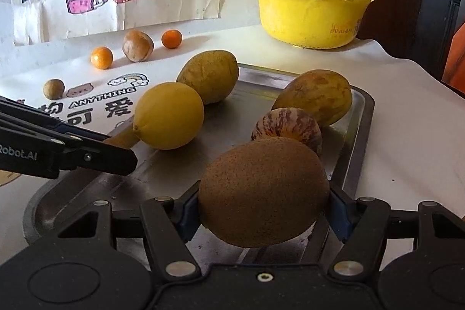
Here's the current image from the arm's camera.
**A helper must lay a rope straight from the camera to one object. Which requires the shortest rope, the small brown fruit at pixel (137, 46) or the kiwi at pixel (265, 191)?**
the kiwi

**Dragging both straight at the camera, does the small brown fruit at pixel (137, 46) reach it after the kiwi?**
yes

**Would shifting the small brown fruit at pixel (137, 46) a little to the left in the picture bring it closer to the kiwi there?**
no

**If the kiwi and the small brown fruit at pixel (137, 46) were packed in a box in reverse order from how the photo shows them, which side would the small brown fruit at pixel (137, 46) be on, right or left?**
right

